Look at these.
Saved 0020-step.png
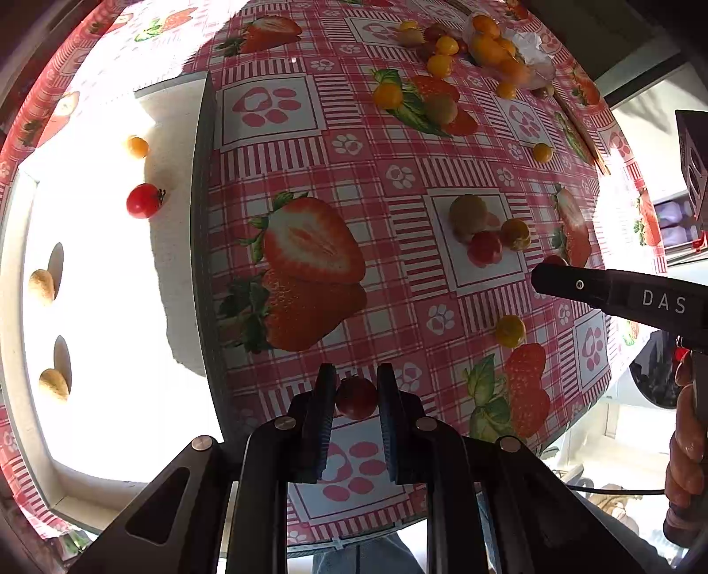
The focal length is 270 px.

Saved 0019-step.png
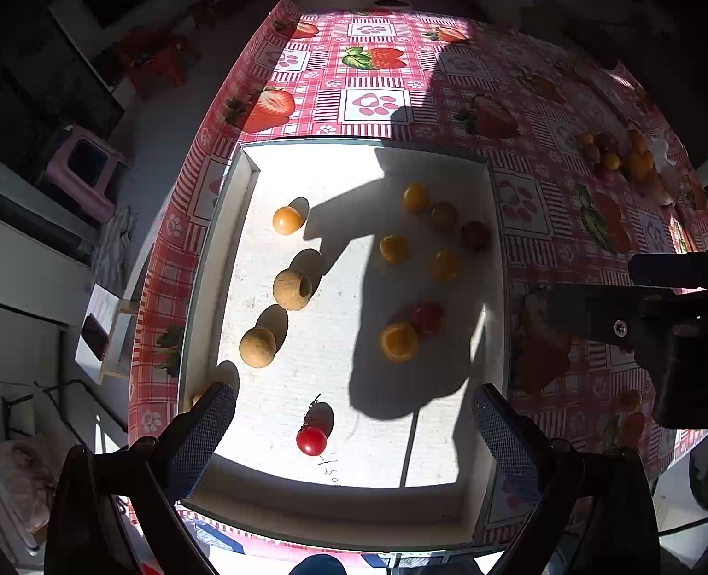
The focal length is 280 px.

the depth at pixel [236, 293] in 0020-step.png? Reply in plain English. Somewhere near 13.5 cm.
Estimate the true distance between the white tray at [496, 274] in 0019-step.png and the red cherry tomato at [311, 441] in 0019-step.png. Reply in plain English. Around 16.4 cm, point to point.
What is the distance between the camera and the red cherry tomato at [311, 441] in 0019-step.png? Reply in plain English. It's 15.8 cm away.
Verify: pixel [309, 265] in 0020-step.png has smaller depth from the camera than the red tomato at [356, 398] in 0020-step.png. Nope
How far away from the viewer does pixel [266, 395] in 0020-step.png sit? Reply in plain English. Its depth is about 13.4 cm.
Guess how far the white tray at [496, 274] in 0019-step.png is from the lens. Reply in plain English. Approximately 17.9 cm.
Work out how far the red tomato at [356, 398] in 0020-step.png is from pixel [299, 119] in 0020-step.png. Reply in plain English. Somewhere around 17.3 cm.
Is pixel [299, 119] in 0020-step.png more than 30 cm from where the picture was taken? Nope
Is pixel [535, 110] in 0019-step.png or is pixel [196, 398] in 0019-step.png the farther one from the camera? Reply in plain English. Farther: pixel [535, 110] in 0019-step.png
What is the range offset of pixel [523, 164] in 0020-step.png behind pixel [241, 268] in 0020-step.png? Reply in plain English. Roughly 5.3 cm.
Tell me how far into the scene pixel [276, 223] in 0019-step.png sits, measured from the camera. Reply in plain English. That's 20.2 cm.
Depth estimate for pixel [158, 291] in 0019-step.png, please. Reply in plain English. Its depth is about 17.2 cm.
